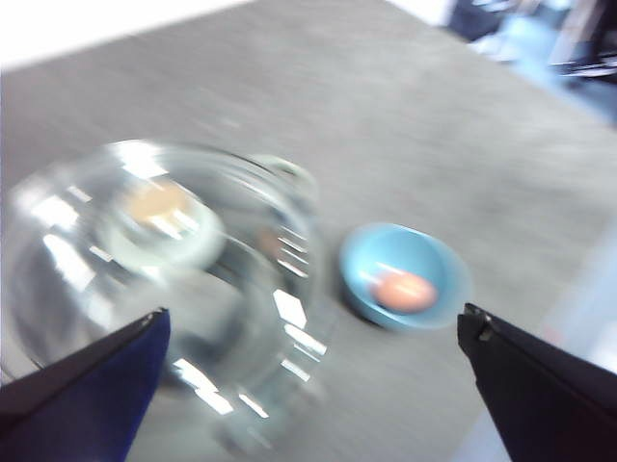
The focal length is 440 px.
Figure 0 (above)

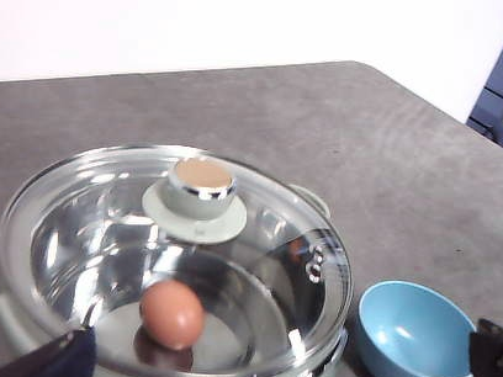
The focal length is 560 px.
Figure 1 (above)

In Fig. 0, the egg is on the right.
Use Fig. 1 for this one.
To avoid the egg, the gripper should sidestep right.
